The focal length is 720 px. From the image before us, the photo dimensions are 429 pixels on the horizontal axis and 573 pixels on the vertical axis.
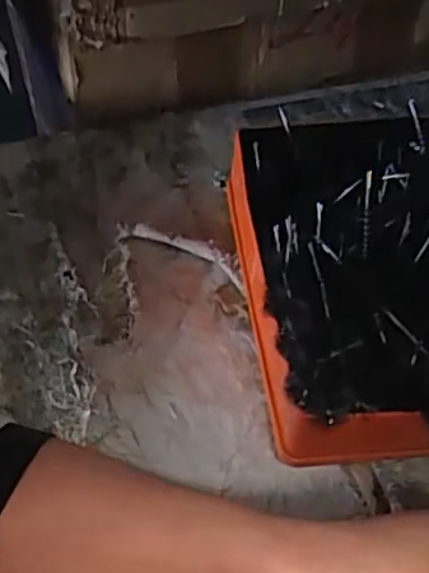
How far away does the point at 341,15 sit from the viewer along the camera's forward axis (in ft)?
2.168

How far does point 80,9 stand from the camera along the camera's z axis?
562 millimetres

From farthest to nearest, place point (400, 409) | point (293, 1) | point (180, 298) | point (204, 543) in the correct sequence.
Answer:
point (293, 1) → point (180, 298) → point (400, 409) → point (204, 543)

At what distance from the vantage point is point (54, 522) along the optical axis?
0.286m

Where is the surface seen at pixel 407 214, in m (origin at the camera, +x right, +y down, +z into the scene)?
(0.116, -0.042, 0.443)

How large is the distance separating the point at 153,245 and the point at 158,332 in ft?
0.267

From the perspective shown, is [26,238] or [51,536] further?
[26,238]

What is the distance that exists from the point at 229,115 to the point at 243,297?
22.2cm

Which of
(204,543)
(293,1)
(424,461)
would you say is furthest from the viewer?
(293,1)

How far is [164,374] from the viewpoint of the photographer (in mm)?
487

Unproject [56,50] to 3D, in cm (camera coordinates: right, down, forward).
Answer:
(-13.5, -19.9, 62.3)

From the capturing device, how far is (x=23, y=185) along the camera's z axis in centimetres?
58.8

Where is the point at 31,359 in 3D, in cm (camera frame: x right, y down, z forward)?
(-12.4, 5.0, 48.0)

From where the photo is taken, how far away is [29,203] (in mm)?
575

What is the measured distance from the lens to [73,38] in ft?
1.902

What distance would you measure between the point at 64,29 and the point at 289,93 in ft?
0.790

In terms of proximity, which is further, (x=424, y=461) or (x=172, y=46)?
(x=172, y=46)

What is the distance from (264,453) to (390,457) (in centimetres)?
7.8

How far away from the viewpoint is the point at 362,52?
2.316ft

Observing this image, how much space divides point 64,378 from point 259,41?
1.170 ft

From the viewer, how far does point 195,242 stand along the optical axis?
557mm

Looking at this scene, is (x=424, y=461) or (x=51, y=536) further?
(x=424, y=461)

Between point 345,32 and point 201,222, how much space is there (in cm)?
24.8
